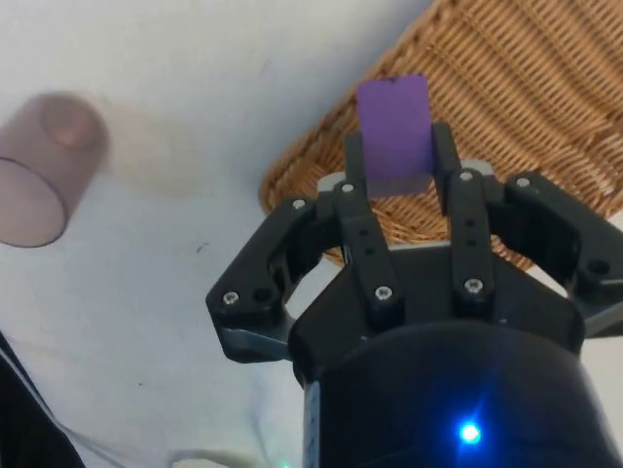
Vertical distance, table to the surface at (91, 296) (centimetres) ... 0.0
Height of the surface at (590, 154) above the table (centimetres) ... 1.5
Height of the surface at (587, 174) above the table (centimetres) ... 2.6
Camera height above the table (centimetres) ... 37.8
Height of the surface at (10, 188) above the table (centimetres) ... 10.0
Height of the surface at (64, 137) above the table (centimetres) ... 4.9
